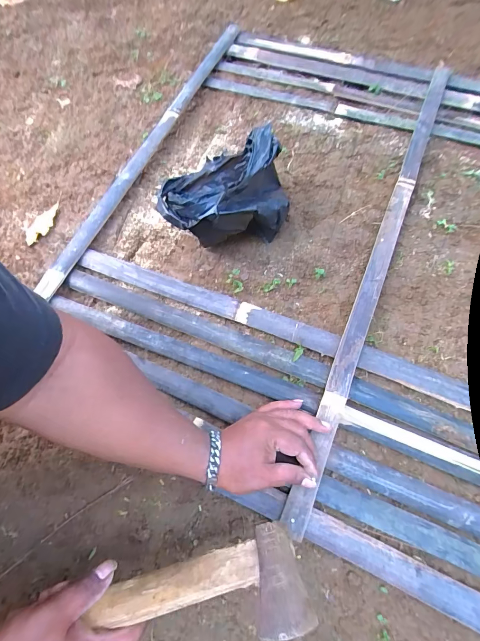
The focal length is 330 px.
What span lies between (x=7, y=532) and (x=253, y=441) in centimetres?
33.5

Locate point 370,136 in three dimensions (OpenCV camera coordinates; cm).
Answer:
(25.0, -35.2, 63.3)

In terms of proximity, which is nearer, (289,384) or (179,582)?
(179,582)

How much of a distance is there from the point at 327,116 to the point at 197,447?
2.161ft

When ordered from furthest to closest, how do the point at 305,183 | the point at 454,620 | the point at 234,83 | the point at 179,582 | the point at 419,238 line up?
the point at 234,83 → the point at 305,183 → the point at 419,238 → the point at 454,620 → the point at 179,582

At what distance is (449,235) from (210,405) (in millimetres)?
463

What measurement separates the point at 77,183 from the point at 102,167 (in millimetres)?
60

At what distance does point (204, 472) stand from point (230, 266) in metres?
0.326

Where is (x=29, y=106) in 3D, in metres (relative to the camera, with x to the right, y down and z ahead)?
(-0.479, -0.485, 0.751)

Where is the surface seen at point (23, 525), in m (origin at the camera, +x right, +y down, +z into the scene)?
(-0.271, 0.256, 0.414)

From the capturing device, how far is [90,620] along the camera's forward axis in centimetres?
28.5

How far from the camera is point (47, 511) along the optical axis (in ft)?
1.374

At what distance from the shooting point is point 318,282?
534 millimetres

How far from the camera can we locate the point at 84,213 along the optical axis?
609mm

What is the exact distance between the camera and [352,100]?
66.3 centimetres

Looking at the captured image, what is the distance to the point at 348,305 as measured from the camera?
513 millimetres

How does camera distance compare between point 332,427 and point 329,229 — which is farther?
point 329,229

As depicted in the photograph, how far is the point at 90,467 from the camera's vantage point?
43.8cm

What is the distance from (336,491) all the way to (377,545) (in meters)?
0.067

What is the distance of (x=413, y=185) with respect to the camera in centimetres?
55.8

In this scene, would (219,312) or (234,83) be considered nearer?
(219,312)

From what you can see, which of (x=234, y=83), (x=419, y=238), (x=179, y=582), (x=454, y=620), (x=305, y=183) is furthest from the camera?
(x=234, y=83)

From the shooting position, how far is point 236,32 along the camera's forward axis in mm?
736
